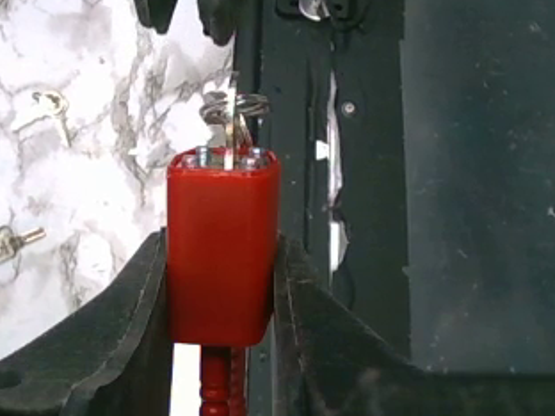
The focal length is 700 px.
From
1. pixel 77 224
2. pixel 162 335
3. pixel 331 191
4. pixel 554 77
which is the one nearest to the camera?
pixel 162 335

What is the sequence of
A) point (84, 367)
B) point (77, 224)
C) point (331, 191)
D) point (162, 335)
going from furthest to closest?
1. point (331, 191)
2. point (77, 224)
3. point (162, 335)
4. point (84, 367)

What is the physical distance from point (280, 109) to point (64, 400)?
0.517 metres

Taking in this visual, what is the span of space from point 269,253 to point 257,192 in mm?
11

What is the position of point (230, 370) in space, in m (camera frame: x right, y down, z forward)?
(-0.009, 0.029, 0.127)

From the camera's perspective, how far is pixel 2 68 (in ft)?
1.795

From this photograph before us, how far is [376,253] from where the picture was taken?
555mm

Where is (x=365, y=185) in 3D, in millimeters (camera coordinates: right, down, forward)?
(71, -19, 567)

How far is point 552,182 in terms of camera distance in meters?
0.592

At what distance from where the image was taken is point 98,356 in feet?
0.285

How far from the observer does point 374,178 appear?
0.570 meters

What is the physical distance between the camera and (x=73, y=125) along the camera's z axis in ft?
1.788

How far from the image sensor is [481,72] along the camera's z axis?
0.607 m

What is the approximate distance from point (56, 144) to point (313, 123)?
8.17 inches

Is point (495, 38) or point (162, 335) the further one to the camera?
point (495, 38)

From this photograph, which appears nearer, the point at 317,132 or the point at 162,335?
the point at 162,335

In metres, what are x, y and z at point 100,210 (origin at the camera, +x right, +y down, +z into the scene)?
(-0.136, 0.002, 0.532)

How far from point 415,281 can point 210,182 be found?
1.512 feet

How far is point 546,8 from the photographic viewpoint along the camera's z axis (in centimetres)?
63.4

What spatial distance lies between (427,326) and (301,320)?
1.539ft

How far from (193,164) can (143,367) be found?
34 mm

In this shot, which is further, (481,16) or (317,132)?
(481,16)

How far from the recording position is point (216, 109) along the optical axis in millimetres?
128
